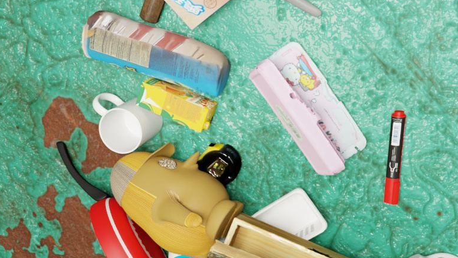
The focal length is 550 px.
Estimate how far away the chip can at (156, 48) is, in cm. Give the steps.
Edges: (83, 29), (228, 74)
Actual span across the line of sight ≈ 23.9 cm
Span in pixels = √((228 − 83)² + (74 − 29)²) = 152 px
Distance from the camera = focal length × actual span ÷ span in pixels = 550 × 23.9 ÷ 152 = 86.5 cm
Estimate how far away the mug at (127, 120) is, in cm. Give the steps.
Edges: (99, 123), (162, 123)
Actual span across the line of sight ≈ 10.4 cm
Span in pixels = 162 − 99 = 63 px
Distance from the camera = focal length × actual span ÷ span in pixels = 550 × 10.4 ÷ 63 = 90.8 cm
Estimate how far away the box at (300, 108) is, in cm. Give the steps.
Edges: (265, 58), (343, 169)
Actual span across the line of sight ≈ 20.5 cm
Span in pixels = √((343 − 265)² + (169 − 58)²) = 136 px
Distance from the camera = focal length × actual span ÷ span in pixels = 550 × 20.5 ÷ 136 = 82.9 cm
